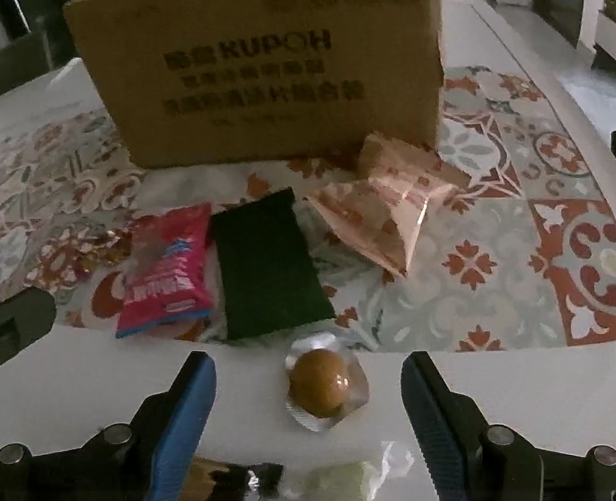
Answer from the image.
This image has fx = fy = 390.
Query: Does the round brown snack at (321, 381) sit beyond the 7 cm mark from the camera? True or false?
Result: true
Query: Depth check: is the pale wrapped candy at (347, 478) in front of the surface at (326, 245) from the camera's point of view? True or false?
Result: true
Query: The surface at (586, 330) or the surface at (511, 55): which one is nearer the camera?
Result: The surface at (586, 330), I think.
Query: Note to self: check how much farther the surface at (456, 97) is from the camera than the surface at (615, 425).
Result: The surface at (456, 97) is farther by 17 cm.
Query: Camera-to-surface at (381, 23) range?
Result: It's roughly 17 cm from the lens.
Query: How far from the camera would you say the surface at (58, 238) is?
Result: The surface at (58, 238) sits about 26 cm away.
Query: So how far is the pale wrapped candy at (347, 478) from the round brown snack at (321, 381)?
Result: That's roughly 4 cm.
